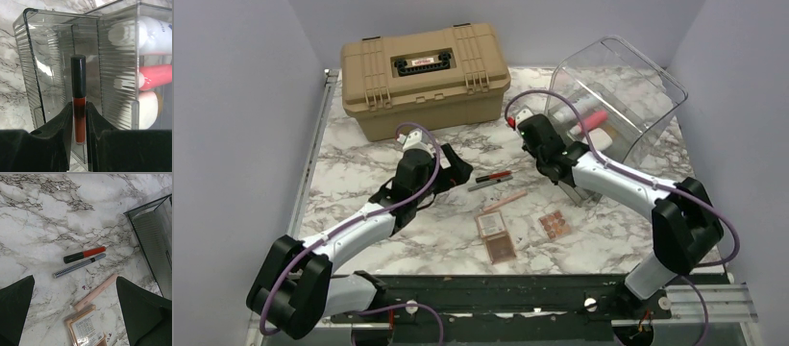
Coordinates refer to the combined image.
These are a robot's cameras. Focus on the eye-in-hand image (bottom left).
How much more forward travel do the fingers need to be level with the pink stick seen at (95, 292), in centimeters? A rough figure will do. 6
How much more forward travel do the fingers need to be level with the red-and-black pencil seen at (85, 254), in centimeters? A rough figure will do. 10
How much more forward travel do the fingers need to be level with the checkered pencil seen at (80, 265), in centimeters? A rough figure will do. 9
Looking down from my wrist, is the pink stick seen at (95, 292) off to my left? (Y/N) N
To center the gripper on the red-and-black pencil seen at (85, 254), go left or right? right
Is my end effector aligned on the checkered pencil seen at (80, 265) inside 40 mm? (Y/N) N
